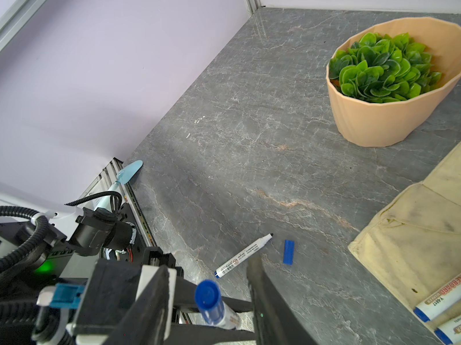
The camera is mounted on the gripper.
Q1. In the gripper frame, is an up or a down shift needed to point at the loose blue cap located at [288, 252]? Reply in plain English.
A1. To aim directly at the loose blue cap located at [288, 252], the end effector must shift, in its own frame, down.

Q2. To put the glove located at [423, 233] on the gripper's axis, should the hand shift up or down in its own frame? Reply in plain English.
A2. To aim directly at the glove located at [423, 233], the end effector must shift, in its own frame, down.

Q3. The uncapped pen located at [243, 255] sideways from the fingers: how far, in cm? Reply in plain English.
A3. Lining my fingers up with the uncapped pen located at [243, 255] takes a sideways move of 6.3 centimetres right.

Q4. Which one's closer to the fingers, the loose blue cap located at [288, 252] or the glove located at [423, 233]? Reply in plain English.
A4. Weighing the loose blue cap located at [288, 252] against the glove located at [423, 233], the one closer to the hand is the loose blue cap.

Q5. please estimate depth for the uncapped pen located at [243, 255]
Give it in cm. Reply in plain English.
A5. The uncapped pen located at [243, 255] has a depth from the camera of 33.6 centimetres.

